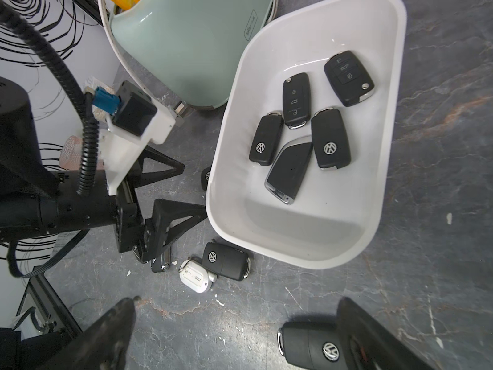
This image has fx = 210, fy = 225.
1. In an image editor, if I drag the mint-green toaster horizontally until it overlaps the gripper, which direction, left or right, do I drag?
Options: left | right
right
2. Scanning upward from the bottom edge of the image, which of the mint-green toaster or the white oval tag near (x=196, y=280) do you hit last?
Options: the mint-green toaster | the white oval tag
the mint-green toaster
3. Scanning upward from the bottom edge of the image, which of the mint-green toaster or the white oval tag near (x=196, y=280) do you hit first?
Options: the mint-green toaster | the white oval tag
the white oval tag
